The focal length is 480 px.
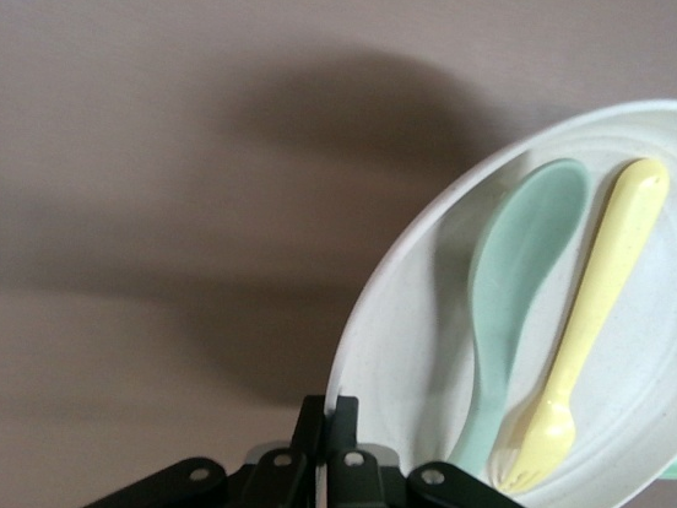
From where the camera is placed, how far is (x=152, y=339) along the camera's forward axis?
24.0 cm

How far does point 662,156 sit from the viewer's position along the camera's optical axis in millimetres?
178

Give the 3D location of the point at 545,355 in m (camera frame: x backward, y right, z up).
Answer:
(-0.220, 0.098, -0.048)

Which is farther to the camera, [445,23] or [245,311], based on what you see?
[245,311]

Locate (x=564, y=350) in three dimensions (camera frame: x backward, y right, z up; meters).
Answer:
(-0.219, 0.107, -0.046)

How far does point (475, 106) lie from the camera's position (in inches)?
9.00

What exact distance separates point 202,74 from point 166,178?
0.047 metres

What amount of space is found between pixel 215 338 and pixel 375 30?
166 mm

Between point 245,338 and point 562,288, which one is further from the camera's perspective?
point 245,338

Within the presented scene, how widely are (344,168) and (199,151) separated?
6.5cm

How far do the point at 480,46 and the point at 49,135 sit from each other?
7.44 inches

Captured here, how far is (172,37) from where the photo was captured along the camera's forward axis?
0.191m

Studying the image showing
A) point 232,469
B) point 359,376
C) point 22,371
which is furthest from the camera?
point 232,469

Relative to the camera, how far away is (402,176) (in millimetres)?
235

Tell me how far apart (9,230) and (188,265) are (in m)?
0.073

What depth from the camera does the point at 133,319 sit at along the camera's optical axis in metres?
0.234

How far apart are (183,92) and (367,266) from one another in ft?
0.390

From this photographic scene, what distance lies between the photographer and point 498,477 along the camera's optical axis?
222 mm

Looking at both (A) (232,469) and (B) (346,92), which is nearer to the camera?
(B) (346,92)

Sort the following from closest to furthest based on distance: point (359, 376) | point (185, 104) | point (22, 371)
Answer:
point (359, 376)
point (185, 104)
point (22, 371)

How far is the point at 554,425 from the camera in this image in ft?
0.729

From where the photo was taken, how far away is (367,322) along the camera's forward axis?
0.170 metres

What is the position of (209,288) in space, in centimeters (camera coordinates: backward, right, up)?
(-23.6, -6.3, -1.7)
